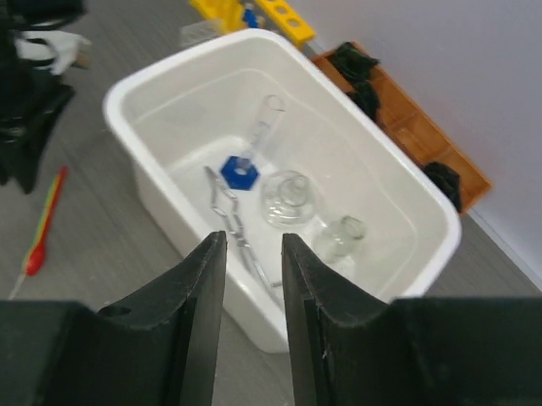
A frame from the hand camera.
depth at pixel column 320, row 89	435 mm
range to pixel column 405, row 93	664 mm
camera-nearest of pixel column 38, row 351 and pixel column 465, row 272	Pixel column 38, row 351
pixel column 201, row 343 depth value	87 mm
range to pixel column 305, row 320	74 mm
